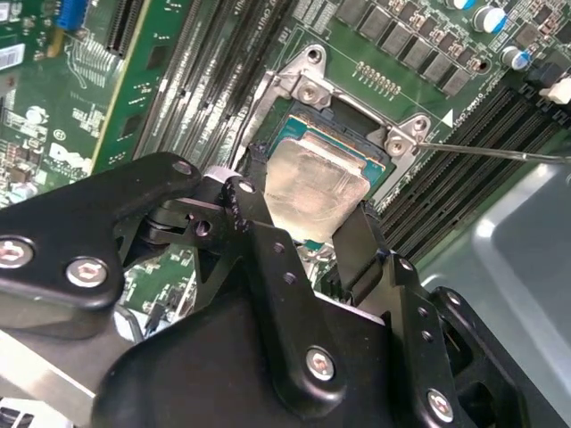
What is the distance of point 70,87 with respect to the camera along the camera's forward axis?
0.489ft

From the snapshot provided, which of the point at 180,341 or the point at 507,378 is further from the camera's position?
the point at 507,378

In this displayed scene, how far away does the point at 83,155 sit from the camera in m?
0.167

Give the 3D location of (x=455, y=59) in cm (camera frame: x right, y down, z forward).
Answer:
(6.9, -6.1, 14.0)

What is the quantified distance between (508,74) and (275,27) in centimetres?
9.7

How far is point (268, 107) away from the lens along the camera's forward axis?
0.152 metres

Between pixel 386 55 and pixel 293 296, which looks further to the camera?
pixel 386 55

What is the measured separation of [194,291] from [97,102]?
0.120 metres

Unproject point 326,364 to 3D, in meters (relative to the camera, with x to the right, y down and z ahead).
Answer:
(0.008, 0.027, 0.063)

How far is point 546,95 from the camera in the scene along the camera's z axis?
0.448 feet

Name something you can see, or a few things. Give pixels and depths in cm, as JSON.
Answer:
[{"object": "cpu", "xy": [312, 187], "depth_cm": 14.3}, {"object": "thin metal lever rod", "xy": [500, 153], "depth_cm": 11.8}]

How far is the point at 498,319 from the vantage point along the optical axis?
155 millimetres

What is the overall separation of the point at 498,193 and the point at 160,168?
6.38 inches

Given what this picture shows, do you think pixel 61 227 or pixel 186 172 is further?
pixel 186 172

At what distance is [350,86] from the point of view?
0.147 meters

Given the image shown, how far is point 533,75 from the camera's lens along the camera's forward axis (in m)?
0.132

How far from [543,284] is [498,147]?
63 mm

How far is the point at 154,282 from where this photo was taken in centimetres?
21.5
